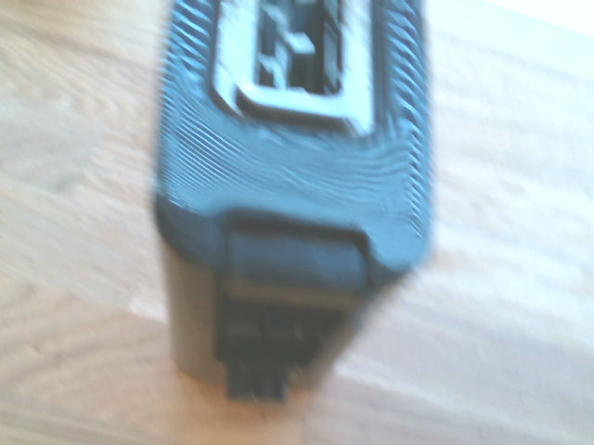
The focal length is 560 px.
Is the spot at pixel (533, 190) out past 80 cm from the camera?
no
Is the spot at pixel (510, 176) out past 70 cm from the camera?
no
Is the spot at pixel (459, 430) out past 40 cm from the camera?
no
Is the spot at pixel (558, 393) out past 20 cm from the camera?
yes
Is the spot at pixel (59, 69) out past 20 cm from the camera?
yes
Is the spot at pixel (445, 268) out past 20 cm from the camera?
yes
